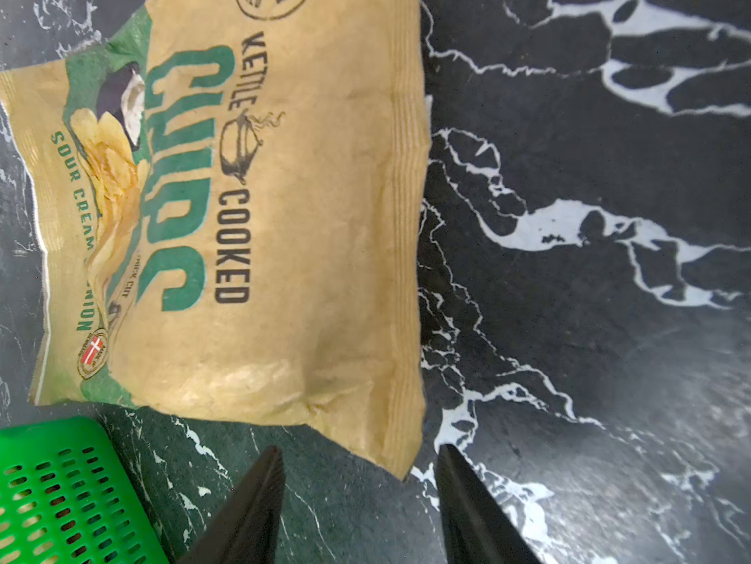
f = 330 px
1. If the bag located at (223,142) were pushed a little toward the left edge of the frame, would it get farther from the centre?
yes
2. To get the bag located at (223,142) out of the picture by the shortest sideways route, do I slide it right or left?
left
